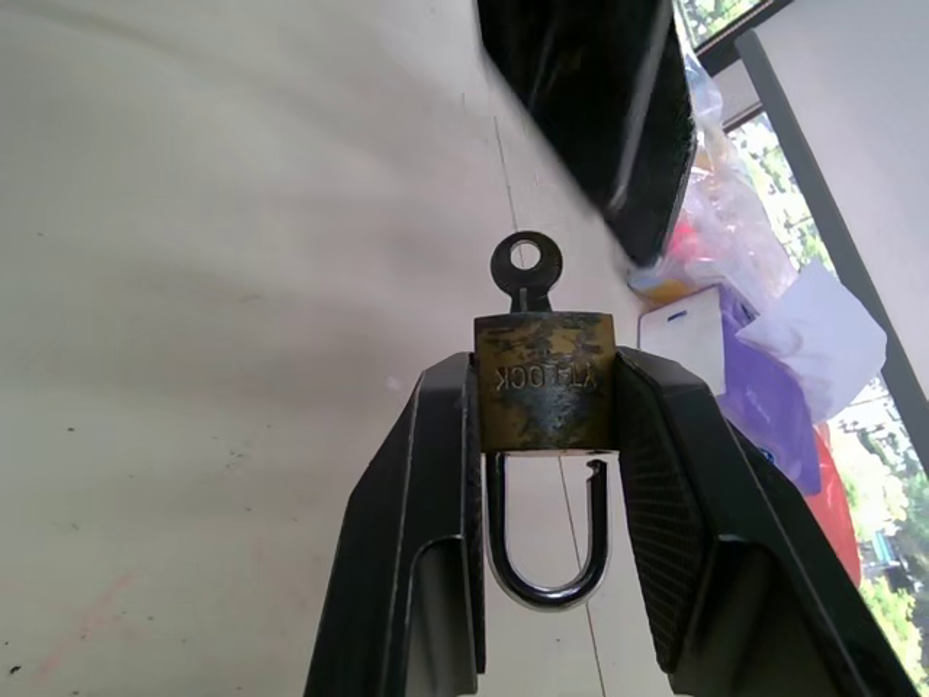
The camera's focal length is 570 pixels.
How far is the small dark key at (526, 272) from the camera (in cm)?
11.4
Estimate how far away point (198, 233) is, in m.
0.184
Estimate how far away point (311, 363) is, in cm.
19.5
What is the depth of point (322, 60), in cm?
27.6
